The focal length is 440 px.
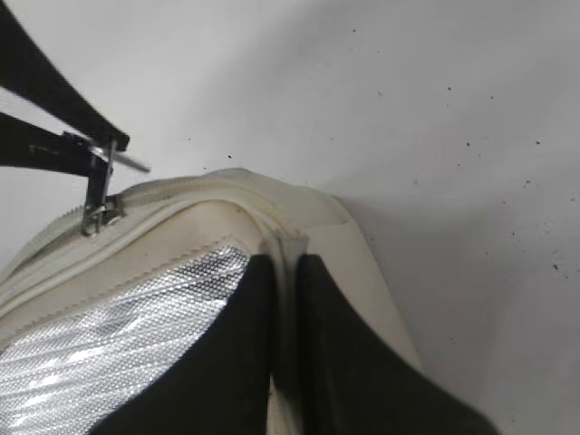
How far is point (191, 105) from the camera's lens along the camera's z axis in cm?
27.4

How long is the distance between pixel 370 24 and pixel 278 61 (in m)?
0.054

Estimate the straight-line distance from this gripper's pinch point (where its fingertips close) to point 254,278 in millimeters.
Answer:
22

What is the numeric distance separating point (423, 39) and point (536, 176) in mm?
87

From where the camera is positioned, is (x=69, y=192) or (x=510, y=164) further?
(x=69, y=192)

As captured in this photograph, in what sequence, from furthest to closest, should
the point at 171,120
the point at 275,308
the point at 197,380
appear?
1. the point at 171,120
2. the point at 275,308
3. the point at 197,380

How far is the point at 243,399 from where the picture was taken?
0.204ft

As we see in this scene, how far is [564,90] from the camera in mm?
207

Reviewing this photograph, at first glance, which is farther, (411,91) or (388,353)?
(411,91)

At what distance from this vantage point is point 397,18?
230 mm

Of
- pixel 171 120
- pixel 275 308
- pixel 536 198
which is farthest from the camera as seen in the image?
pixel 171 120

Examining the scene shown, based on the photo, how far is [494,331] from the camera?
8.69 inches

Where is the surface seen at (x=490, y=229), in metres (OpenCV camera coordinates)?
(0.097, 0.014, 0.219)

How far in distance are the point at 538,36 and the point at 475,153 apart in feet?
0.196

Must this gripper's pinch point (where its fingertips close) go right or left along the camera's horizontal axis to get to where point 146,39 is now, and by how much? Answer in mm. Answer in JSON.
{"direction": "left", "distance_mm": 91}

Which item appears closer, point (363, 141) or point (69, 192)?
point (363, 141)

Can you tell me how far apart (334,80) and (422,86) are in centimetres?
4.7

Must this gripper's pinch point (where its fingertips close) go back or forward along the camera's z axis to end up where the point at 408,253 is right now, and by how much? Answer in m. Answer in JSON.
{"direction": "forward", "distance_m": 0.112}

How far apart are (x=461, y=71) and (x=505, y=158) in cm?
4.8

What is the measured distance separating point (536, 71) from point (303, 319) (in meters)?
0.182

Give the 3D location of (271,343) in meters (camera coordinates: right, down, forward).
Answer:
(-0.004, 0.031, 0.097)

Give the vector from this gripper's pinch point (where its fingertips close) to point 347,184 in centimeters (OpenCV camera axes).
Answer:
(3.2, -3.5, 12.2)

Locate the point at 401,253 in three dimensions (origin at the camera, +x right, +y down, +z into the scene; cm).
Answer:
(5.8, 2.8, 23.4)

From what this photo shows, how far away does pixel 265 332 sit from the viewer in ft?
0.277

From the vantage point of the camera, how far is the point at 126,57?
0.950 ft

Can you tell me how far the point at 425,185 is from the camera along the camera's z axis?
0.229m

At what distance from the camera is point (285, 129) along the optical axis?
0.833 feet
